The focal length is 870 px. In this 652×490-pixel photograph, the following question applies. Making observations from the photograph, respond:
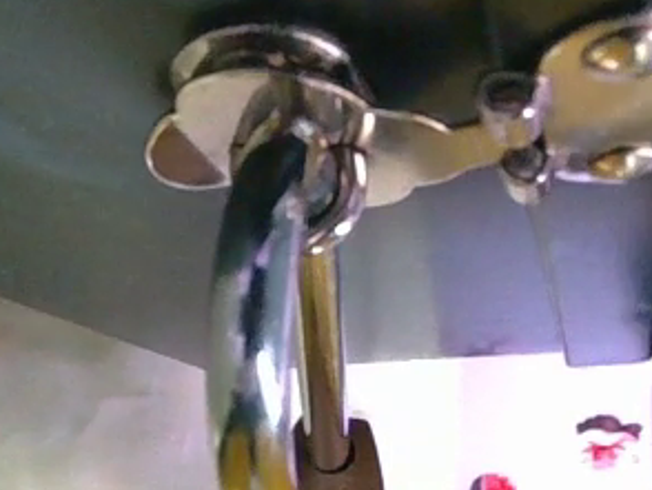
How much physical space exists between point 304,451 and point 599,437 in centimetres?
56.0

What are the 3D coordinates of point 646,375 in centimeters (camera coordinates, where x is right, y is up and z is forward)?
(22.0, -9.0, 60.3)

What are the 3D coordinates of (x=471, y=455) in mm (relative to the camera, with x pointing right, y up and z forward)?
(103, -149, 623)

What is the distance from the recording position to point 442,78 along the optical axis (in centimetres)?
6.3

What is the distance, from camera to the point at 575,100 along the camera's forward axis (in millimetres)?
63

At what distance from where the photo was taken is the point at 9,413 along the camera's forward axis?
0.449ft

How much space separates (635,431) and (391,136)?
583 millimetres

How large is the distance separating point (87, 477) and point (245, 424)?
0.112 m

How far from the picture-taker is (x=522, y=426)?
0.618m

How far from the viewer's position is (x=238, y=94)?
5.9 centimetres

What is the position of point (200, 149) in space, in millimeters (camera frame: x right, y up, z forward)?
(-10, 7, 66)

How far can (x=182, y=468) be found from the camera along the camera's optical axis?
19.4 cm

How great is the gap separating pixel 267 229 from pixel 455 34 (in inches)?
0.70

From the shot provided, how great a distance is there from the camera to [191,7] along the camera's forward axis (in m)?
0.055

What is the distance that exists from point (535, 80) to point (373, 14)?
1.4 cm

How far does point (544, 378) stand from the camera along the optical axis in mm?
620

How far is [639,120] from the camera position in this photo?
0.213ft
